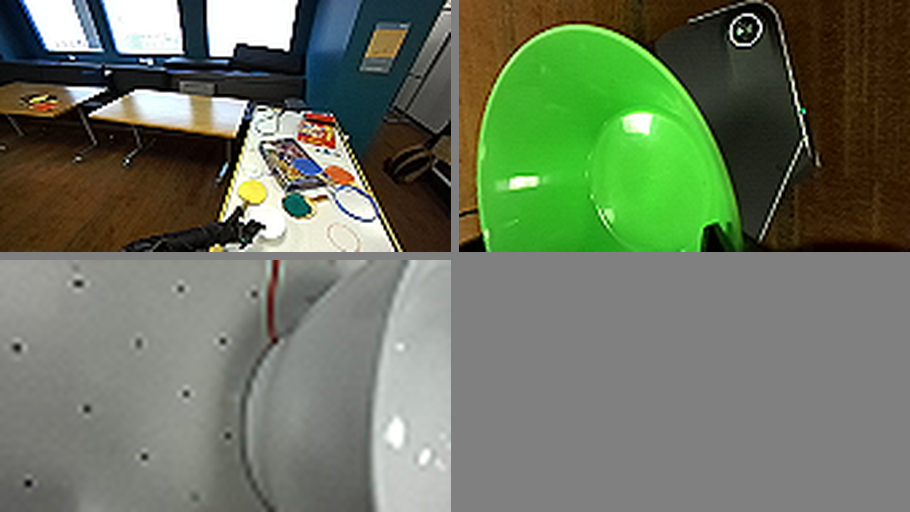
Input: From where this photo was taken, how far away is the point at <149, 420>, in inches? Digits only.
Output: 6.3
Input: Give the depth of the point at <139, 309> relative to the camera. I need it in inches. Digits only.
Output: 6.1
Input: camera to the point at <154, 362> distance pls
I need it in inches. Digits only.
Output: 6.3
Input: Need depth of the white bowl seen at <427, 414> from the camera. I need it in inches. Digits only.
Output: 8.3
